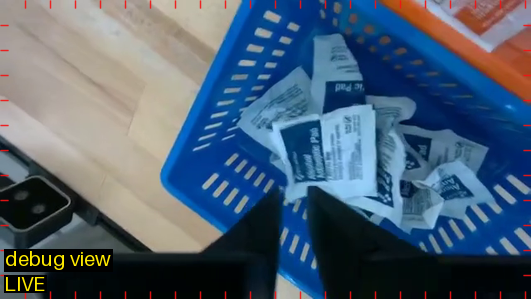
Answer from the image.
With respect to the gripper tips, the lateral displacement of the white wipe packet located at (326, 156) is 0.017 m right.
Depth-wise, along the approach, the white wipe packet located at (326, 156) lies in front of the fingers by 0.021 m.
